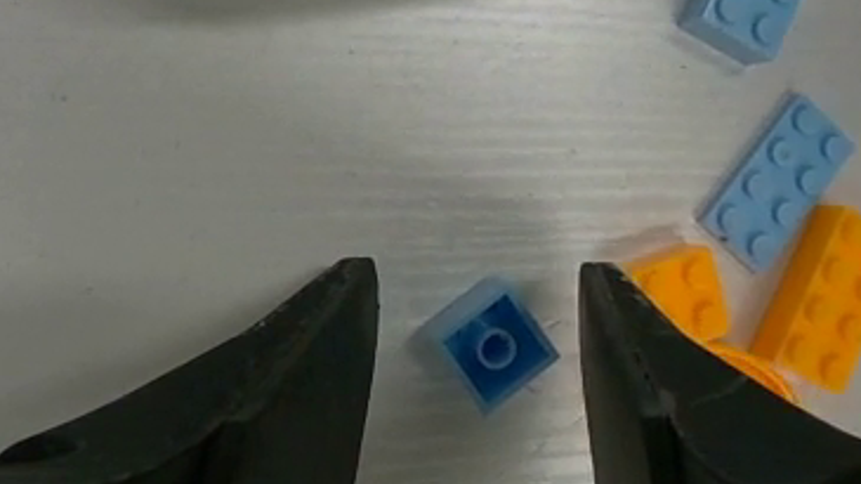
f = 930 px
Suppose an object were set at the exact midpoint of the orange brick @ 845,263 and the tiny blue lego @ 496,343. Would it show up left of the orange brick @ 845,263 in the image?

yes

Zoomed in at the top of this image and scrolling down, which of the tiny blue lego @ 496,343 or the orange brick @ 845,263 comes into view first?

the orange brick

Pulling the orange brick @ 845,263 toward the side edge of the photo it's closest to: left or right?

right

